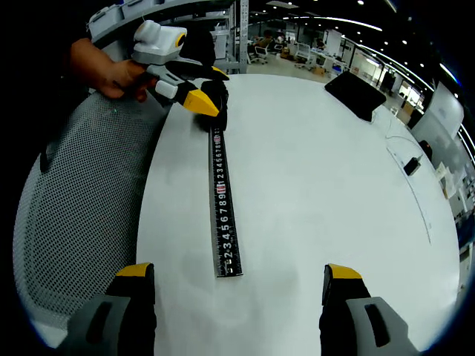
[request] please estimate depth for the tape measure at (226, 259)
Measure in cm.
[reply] Roughly 14.5cm from the viewpoint.
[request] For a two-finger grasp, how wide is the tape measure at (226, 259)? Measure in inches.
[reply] It's about 1.0in across.
